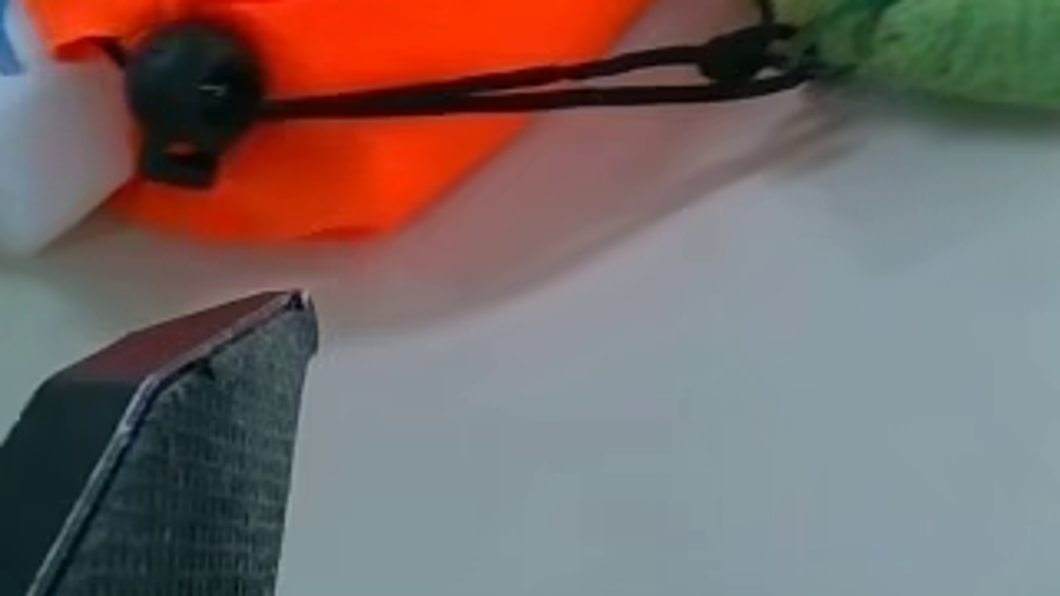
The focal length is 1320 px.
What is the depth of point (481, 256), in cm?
18.8
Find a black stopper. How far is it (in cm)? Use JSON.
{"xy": [197, 81], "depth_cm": 16.4}
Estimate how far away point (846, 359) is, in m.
0.17
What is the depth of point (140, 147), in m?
0.17
